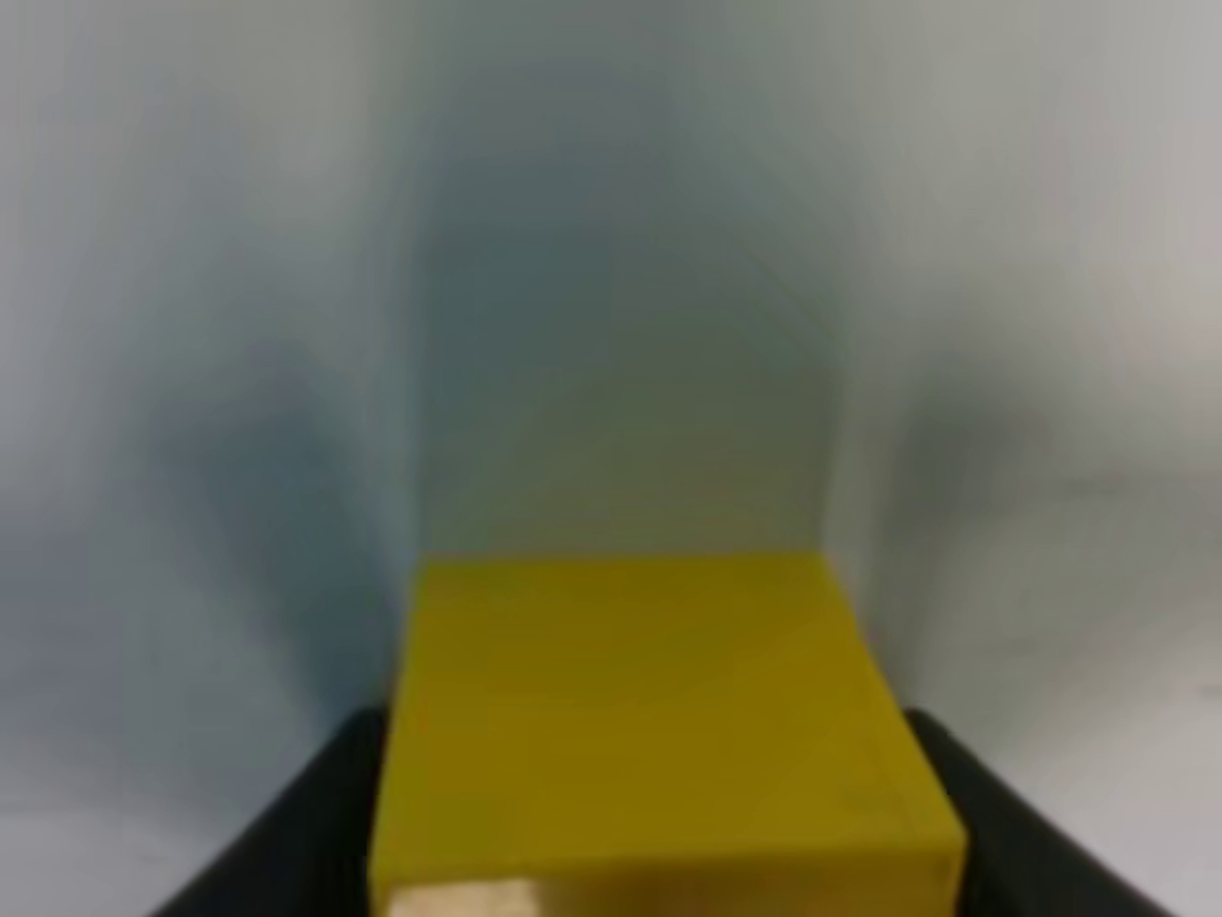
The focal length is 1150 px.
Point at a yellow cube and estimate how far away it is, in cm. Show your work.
Position in the image: (646, 736)
Endpoints: (392, 735), (909, 735)
Apparent size = 909 - 392 = 517 px
Physical size ≈ 4.2 cm
Distance from the camera = focal length · physical size / apparent size = 1150 · 4.2 / 517 = 9.3 cm
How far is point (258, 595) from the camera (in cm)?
10.7
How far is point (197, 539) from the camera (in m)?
0.103
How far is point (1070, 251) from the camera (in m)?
0.098
